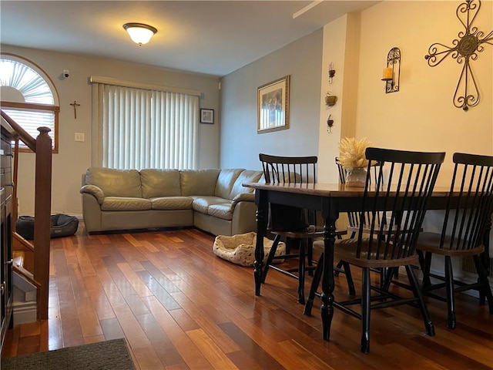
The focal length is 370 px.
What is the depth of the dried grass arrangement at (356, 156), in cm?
225.6
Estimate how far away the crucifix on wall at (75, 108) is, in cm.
543.8
